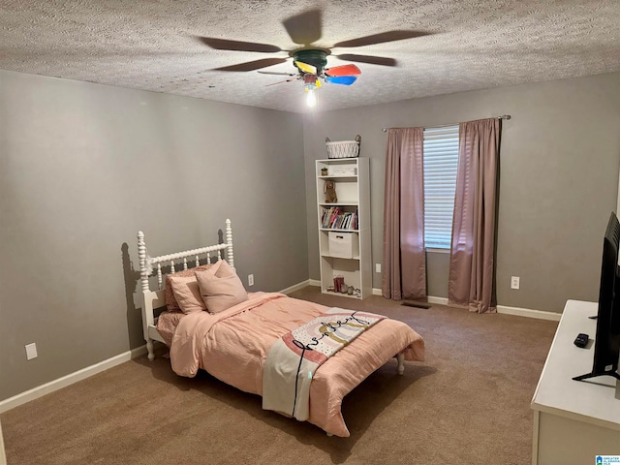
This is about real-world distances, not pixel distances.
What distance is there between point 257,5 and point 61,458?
2762mm

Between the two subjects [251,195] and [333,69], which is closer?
[333,69]

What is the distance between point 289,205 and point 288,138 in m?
0.88

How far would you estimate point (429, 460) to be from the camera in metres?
2.35

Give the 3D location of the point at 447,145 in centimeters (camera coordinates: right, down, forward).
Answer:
(154, -97, 471)

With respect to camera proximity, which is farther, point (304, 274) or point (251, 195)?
point (304, 274)

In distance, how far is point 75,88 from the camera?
3.36 metres

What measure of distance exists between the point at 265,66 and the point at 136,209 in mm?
1765

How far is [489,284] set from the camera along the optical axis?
4520 millimetres

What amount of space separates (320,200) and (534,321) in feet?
9.09

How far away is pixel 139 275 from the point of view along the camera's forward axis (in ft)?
12.7

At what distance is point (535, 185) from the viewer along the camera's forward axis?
4.24 m

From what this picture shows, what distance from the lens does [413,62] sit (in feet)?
10.4

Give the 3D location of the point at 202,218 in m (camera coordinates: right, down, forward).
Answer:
(-1.13, -0.15, 4.42)

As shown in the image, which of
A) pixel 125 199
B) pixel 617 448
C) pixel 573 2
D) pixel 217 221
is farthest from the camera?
pixel 217 221

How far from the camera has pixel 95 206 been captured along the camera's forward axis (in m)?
3.52

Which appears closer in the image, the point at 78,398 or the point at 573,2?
the point at 573,2

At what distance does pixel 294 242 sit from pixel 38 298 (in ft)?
10.2

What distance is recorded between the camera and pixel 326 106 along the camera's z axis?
506 centimetres

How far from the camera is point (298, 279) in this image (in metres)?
5.79

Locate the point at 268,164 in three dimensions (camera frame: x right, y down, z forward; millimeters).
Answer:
(-509, -844, 5195)

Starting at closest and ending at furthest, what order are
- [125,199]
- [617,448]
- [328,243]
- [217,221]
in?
1. [617,448]
2. [125,199]
3. [217,221]
4. [328,243]

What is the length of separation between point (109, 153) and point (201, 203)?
105 cm
